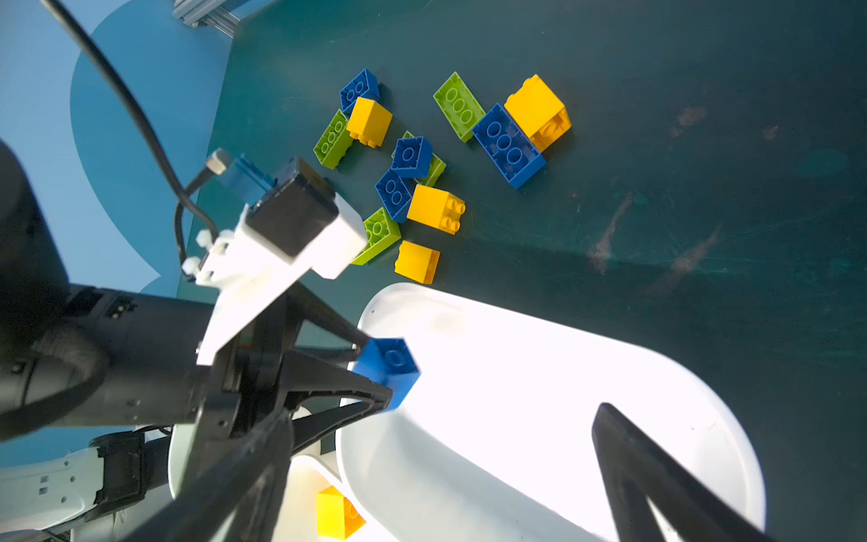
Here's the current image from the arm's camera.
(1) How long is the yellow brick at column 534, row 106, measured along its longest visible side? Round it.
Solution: Approximately 2 inches
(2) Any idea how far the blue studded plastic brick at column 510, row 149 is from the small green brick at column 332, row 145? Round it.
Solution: Approximately 10 inches
